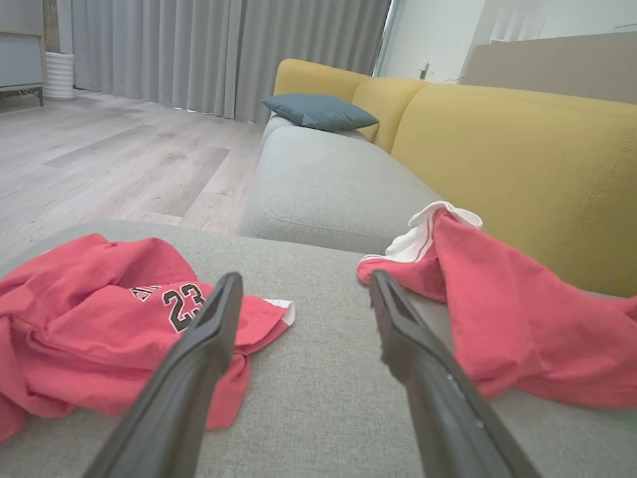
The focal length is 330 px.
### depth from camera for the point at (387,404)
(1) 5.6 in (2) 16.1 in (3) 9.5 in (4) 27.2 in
3

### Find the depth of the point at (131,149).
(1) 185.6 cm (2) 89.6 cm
1

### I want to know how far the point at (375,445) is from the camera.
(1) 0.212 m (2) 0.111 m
1

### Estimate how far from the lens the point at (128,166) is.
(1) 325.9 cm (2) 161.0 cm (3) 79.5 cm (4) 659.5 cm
2

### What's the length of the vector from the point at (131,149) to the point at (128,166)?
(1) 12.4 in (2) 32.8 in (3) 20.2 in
1

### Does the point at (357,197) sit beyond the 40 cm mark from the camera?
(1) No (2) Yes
2

